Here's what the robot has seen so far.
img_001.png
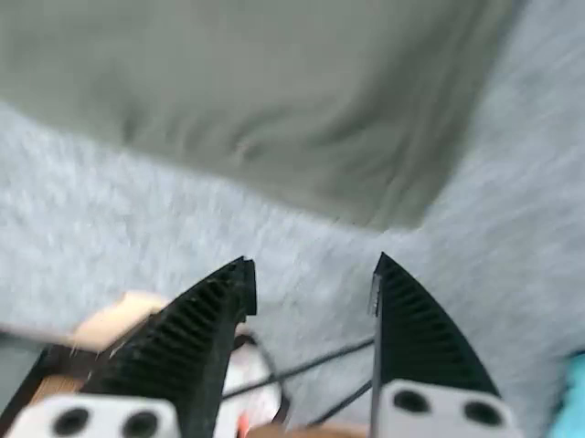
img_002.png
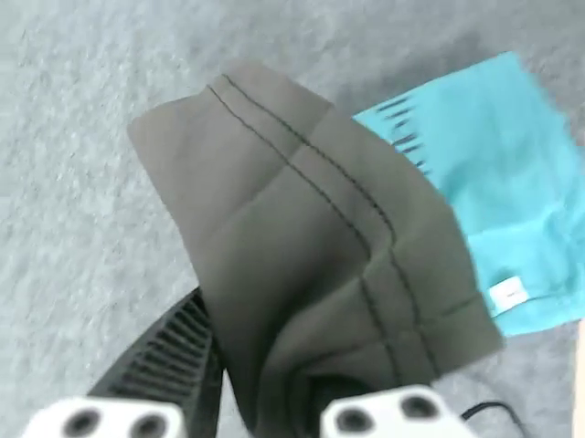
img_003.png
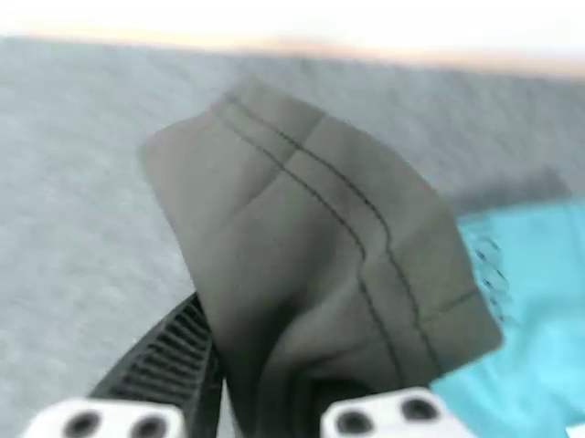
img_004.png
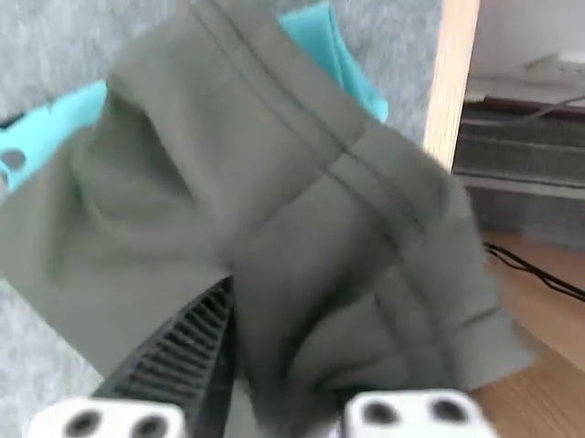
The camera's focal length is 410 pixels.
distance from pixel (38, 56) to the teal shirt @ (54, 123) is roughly 4.2 centimetres
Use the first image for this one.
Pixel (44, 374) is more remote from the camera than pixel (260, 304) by 3.8 centimetres.
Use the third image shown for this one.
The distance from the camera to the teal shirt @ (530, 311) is 22.8 centimetres.
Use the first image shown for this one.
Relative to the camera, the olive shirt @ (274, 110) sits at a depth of 15.9 centimetres.
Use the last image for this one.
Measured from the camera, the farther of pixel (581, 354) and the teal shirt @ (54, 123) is pixel (581, 354).
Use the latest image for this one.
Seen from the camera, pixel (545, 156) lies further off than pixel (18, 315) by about 81.8 centimetres.
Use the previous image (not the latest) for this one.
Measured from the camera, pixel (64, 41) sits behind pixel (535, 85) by 12.5 centimetres.
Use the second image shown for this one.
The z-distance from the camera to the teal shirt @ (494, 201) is 22.0 centimetres.
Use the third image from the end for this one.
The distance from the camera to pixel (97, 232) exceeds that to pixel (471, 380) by 6.7 centimetres.
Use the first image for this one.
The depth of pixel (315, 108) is 15.7 centimetres.
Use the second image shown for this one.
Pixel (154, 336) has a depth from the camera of 9.4 centimetres.
